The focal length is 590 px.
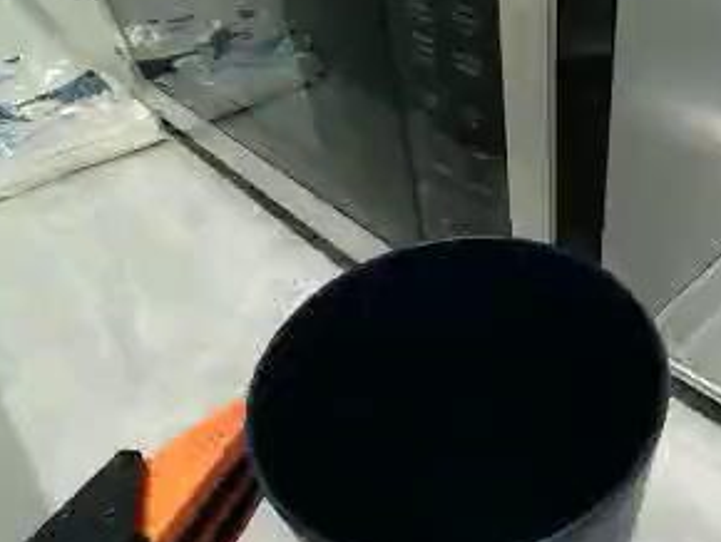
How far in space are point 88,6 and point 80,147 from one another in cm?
19.2

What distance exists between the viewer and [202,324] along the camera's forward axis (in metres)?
0.428

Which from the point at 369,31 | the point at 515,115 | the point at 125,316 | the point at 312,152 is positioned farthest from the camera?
the point at 125,316

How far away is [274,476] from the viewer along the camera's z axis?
131mm

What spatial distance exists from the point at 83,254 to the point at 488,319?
0.424 meters

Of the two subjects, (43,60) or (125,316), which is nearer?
(125,316)

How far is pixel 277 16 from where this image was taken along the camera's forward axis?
30.7cm

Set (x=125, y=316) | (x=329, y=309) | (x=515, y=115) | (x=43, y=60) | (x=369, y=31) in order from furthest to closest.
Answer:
1. (x=43, y=60)
2. (x=125, y=316)
3. (x=369, y=31)
4. (x=515, y=115)
5. (x=329, y=309)

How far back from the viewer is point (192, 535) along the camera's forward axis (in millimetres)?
144

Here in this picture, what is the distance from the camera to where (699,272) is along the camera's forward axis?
314mm

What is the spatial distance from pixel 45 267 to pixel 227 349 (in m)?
0.191

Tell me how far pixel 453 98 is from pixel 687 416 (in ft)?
0.674

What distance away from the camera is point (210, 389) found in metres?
0.383

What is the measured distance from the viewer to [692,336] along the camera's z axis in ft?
1.005

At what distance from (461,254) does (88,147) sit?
1.735 feet

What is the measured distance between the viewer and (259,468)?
0.408ft

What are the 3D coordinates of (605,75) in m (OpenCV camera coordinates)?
(0.078, -0.064, 0.180)

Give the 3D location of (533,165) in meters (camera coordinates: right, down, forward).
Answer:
(0.058, -0.036, 0.195)

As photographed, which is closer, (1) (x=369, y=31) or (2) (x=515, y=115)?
(2) (x=515, y=115)

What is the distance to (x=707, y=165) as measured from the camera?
25.7cm

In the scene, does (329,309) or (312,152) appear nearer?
(329,309)

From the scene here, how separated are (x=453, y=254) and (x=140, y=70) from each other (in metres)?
0.506

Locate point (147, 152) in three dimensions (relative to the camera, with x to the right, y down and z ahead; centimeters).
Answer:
(-19.0, -11.0, 62.3)
